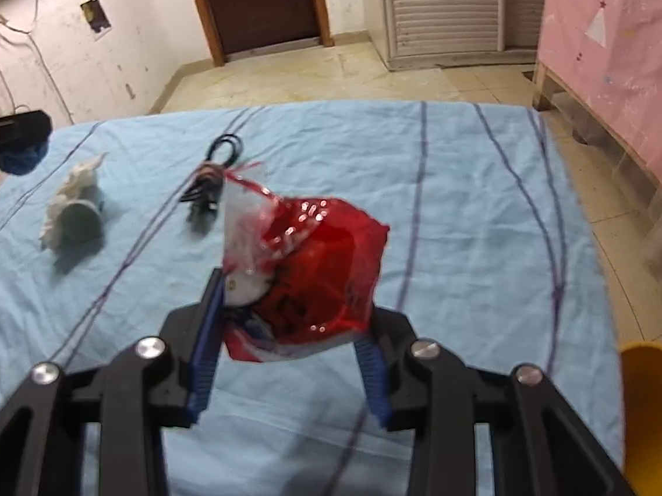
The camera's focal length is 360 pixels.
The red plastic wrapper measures 4.2 cm across.
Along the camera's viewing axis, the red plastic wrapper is 8.6 cm out.
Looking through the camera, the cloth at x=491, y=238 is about 17.4 cm away.
